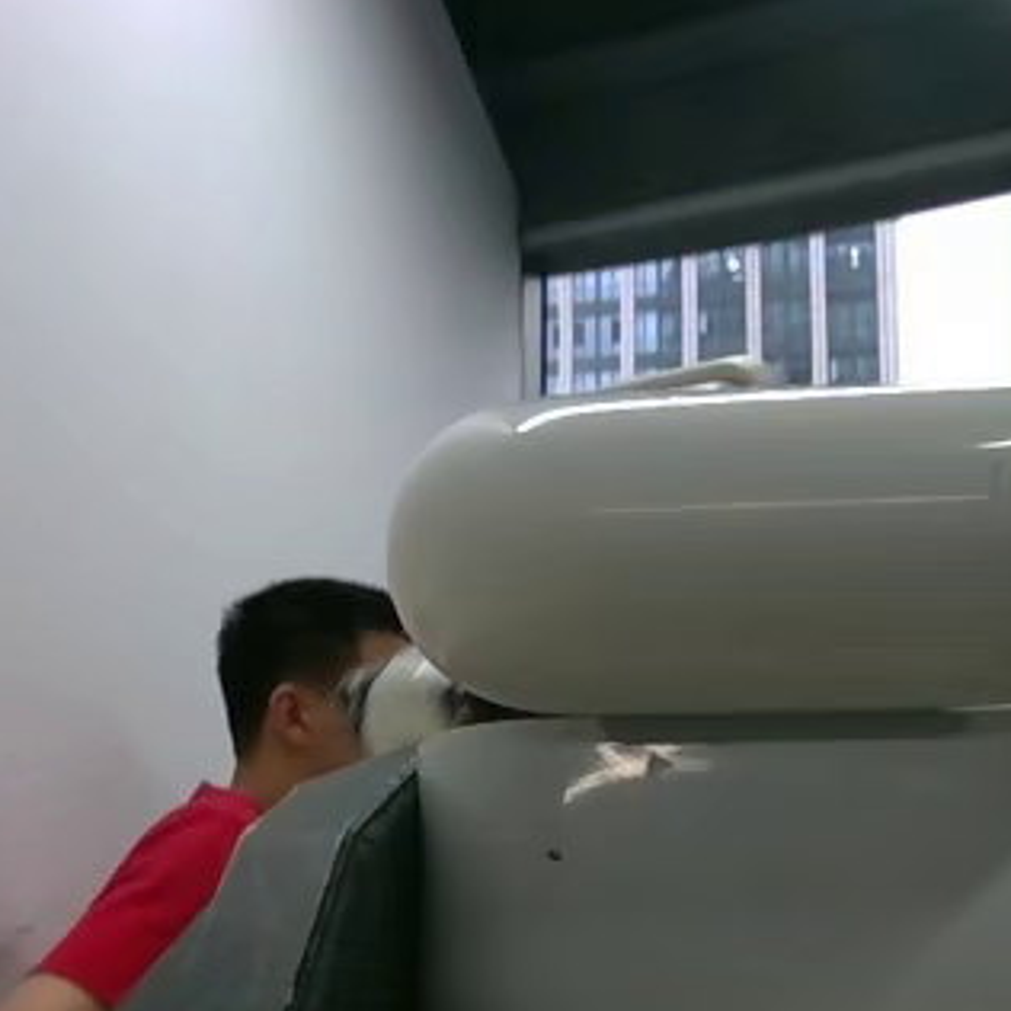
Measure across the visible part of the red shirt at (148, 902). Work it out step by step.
Real size ≈ 18.7 cm
Endpoints: (83, 986), (235, 792)
Size in the image = √((235 − 83)² + (986 − 792)²) = 246 px
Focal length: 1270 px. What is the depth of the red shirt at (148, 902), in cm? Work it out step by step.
Distance from the camera = focal length × real size ÷ size in the image = 1270 × 18.7 ÷ 246 = 96.5 cm
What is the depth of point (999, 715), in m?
0.09
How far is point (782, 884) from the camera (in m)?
0.08
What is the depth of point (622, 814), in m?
0.09
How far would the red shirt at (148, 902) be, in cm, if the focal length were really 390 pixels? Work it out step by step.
Distance from the camera = focal length × real size ÷ size in the image = 390 × 18.7 ÷ 246 = 29.6 cm
